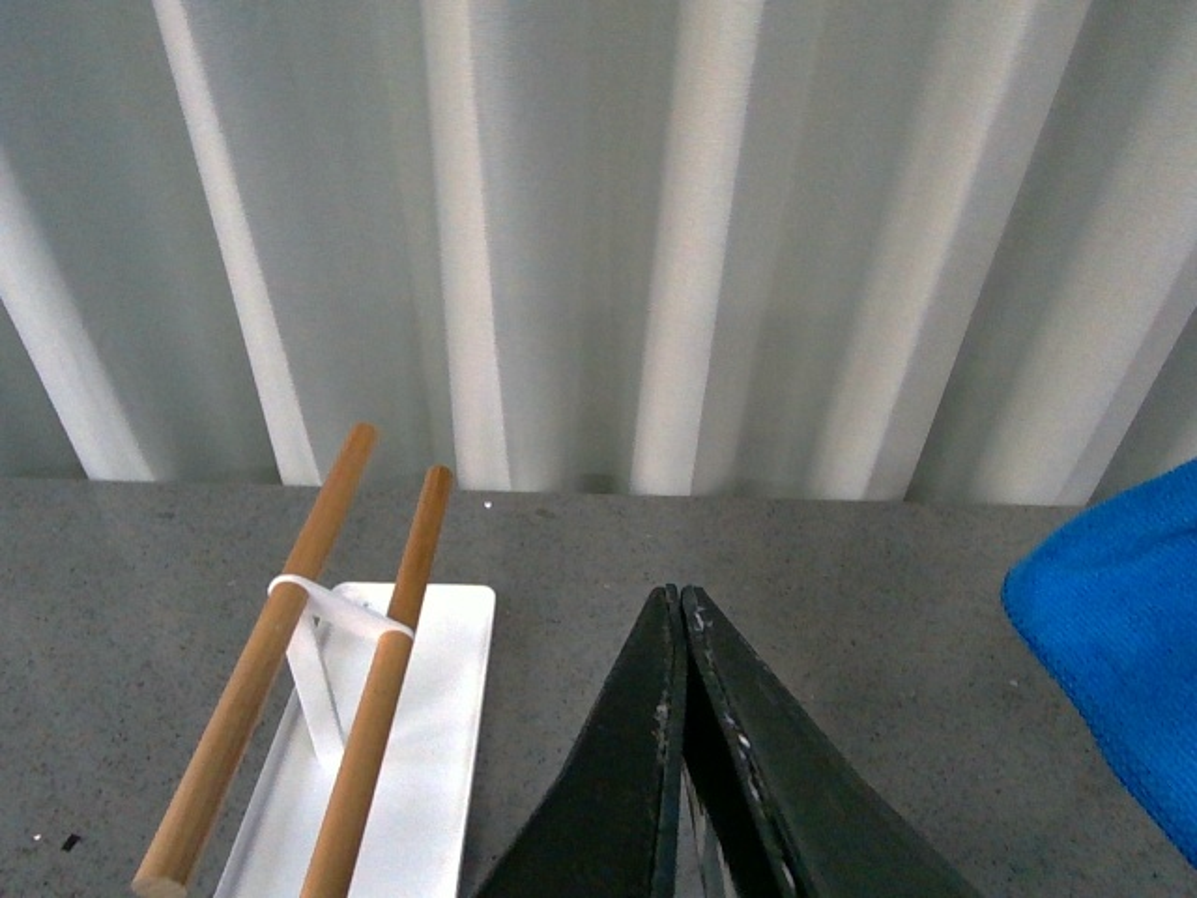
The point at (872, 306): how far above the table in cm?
16.5 cm
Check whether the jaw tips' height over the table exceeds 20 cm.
yes
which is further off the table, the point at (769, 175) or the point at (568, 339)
the point at (769, 175)
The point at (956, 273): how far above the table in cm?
20.0 cm
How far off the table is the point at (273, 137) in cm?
26.4 cm
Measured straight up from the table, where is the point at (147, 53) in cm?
30.2 cm
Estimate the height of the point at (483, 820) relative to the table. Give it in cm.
0.0 cm
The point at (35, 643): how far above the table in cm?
0.0 cm
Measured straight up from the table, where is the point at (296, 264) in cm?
18.5 cm
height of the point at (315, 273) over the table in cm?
17.6 cm
